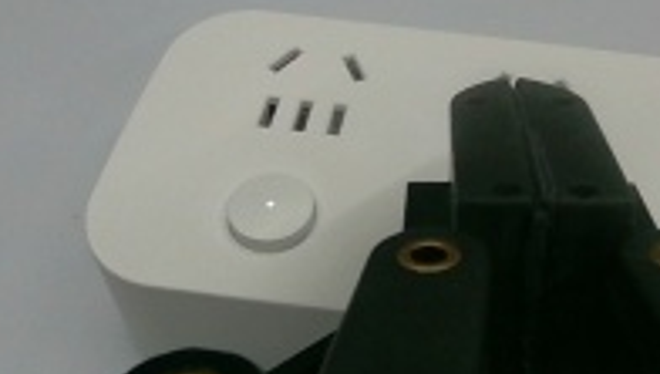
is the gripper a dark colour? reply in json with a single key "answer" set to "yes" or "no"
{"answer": "yes"}
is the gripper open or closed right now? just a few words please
closed, jaws together
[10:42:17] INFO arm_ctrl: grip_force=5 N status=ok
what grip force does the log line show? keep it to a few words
5 N
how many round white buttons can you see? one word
one
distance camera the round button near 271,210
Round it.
about 12cm
